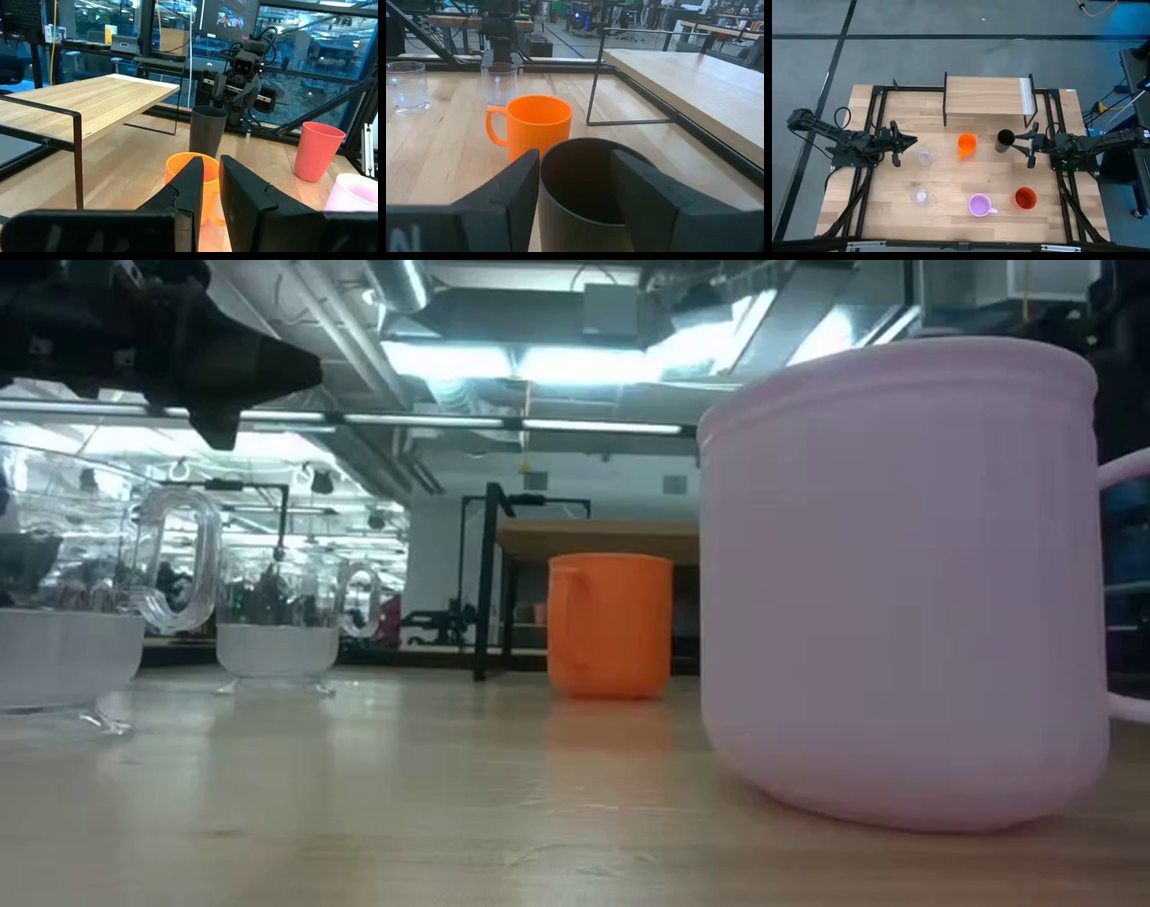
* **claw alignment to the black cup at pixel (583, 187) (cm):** 1.4 right, 4.9 down
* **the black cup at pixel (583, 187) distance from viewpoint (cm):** 17.5
